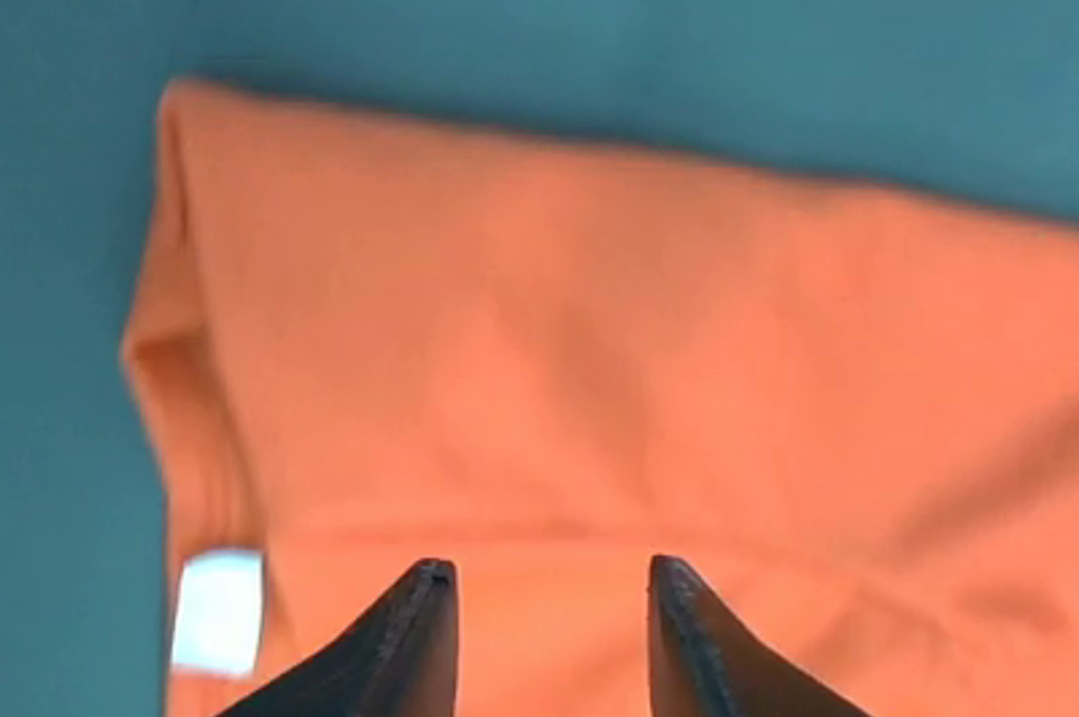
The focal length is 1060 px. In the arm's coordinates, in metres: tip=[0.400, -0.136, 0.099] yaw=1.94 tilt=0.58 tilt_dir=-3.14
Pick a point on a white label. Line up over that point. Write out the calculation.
White label: at (219, 613)
Going straight down, the gripper lands at: (472, 432)
Gap right in the picture ≈ -0.054 m
Gap up in the picture ≈ -0.038 m
Picture right, in the arm's axes = (cos(yaw), sin(yaw)) = (cos(1.94), sin(1.94)) = (-0.361, 0.933)
Picture up, in the arm's axes = (-sin(yaw), cos(yaw)) = (-0.933, -0.361)
Move = gap right × picture right + gap up × picture up = -0.054 × (-0.361, 0.933) + (-0.038) × (-0.933, -0.361) = (0.055, -0.037) m
Target = tip + move = (0.400, -0.136) + (0.055, -0.037) = (0.455, -0.173) m
Length of the move = √(0.055² + (-0.037)²) = 0.066 m
Lined up already (within 0.02 m)? 0.066 ≥ 0.02, so no
